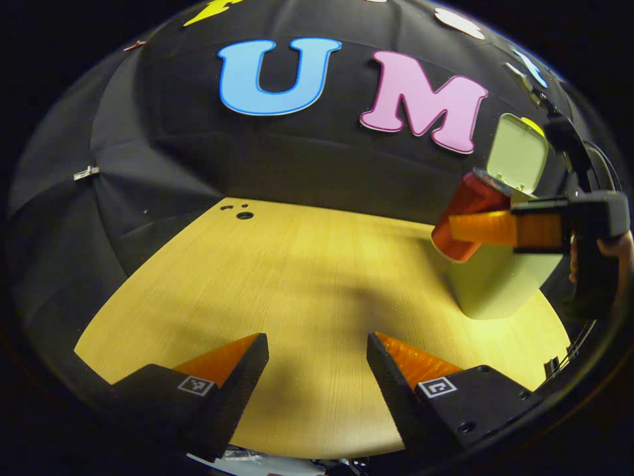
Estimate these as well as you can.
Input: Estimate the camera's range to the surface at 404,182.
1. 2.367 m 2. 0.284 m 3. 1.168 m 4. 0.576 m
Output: 4. 0.576 m
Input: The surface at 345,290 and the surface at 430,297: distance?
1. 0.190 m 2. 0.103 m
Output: 1. 0.190 m
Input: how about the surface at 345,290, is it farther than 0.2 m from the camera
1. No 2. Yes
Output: 2. Yes
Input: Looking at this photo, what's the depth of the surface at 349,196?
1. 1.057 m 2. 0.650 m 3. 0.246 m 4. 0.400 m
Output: 2. 0.650 m
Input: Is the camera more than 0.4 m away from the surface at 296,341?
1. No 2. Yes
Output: 1. No
